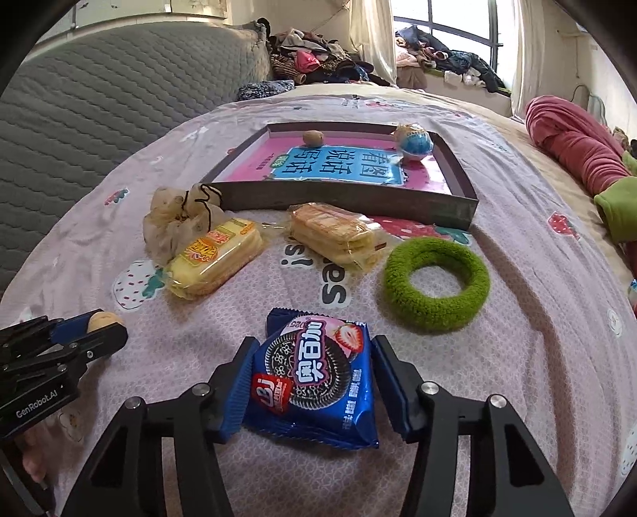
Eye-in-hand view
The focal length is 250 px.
distance from camera to the blue Oreo cookie packet at (x=315, y=382) (m)	0.092
depth of the wafer packet at (x=339, y=237) (m)	0.162
the yellow cake packet at (x=217, y=259) depth value (m)	0.162
camera depth of the point at (x=233, y=427) (m)	0.068
excess range of the small brown nut at (x=313, y=137) relative to the dark-rimmed box lid tray at (x=350, y=199) (m)	0.109
